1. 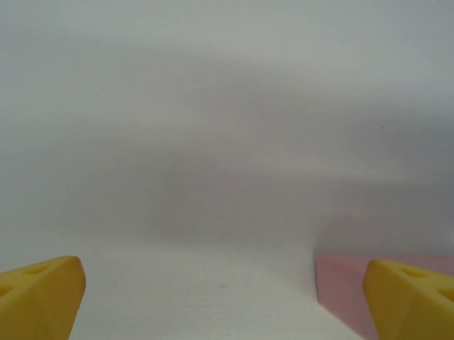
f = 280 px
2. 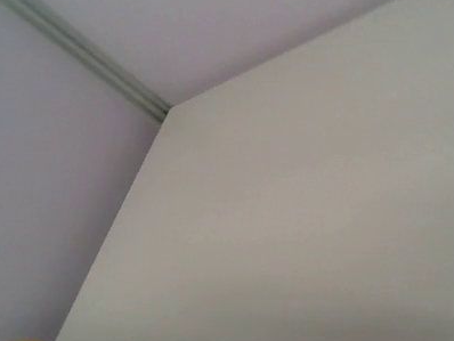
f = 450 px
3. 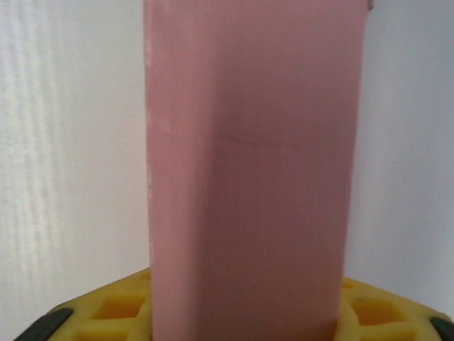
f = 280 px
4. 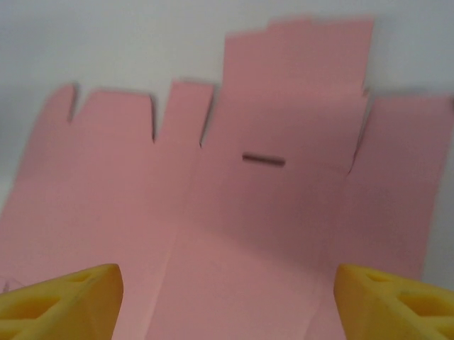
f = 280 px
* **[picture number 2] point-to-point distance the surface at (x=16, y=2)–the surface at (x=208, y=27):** 34.2 cm
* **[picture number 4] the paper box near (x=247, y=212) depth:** 17.2 cm
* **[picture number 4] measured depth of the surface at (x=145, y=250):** 19.3 cm
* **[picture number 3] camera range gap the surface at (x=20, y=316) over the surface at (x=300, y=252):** 7.7 cm
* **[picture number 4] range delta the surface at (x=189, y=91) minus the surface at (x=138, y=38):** -3.2 cm
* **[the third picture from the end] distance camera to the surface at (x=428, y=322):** 28.9 cm
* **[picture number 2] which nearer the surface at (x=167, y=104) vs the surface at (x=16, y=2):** the surface at (x=16, y=2)
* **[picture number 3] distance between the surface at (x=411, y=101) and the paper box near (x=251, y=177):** 17.0 cm
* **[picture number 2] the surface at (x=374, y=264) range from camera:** 34.8 cm
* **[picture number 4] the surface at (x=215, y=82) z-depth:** 20.1 cm
